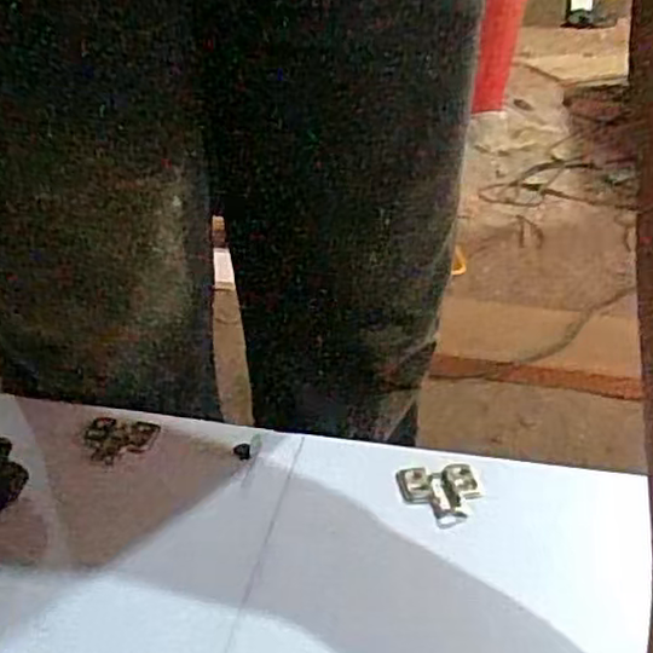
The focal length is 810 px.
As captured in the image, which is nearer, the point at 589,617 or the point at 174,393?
the point at 589,617

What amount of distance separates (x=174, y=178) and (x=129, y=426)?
0.180 m

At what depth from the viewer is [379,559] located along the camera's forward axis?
1.600 feet

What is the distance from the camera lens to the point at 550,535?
21.18 inches

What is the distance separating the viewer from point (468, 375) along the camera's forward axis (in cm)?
146.6

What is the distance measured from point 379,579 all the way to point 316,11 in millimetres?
367

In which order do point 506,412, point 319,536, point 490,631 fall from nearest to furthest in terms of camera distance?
point 490,631 → point 319,536 → point 506,412

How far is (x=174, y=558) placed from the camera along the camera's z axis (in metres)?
0.476

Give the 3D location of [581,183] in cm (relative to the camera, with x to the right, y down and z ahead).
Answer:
(76.7, -42.7, 255.2)

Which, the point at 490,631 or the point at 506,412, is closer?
the point at 490,631

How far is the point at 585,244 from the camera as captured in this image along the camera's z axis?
90.85 inches

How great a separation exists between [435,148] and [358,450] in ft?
0.736

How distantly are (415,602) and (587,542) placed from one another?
0.136 meters

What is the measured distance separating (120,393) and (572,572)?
13.70 inches

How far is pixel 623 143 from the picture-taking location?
265.1 cm

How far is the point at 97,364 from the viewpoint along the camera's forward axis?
1.972 ft

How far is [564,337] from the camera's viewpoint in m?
1.927

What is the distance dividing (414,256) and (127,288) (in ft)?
0.749

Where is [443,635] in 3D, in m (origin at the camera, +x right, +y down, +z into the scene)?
(0.064, 0.171, 0.439)

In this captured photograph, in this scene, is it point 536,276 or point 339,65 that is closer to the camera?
point 339,65

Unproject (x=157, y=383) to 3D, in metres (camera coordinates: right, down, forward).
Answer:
(-0.132, 0.045, 0.625)

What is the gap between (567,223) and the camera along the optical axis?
2401mm

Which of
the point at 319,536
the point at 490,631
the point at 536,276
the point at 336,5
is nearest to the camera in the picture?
the point at 490,631
